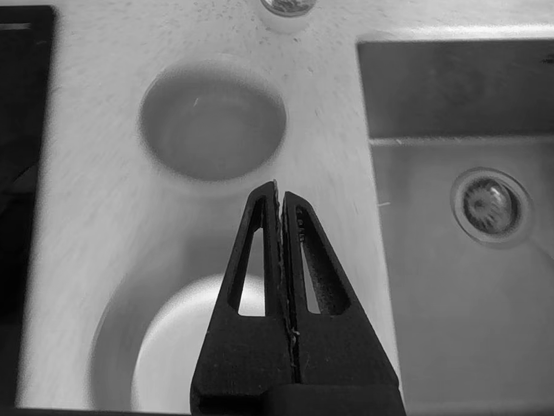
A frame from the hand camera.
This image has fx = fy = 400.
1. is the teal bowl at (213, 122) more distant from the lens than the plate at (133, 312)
yes
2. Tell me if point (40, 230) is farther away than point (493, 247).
no
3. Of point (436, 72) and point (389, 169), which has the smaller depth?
point (436, 72)
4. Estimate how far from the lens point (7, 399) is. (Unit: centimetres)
23.7 cm
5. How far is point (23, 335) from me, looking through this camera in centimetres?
24.8 cm
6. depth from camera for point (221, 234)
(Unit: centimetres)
28.3 cm
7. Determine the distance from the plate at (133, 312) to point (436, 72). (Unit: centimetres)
40.0 cm
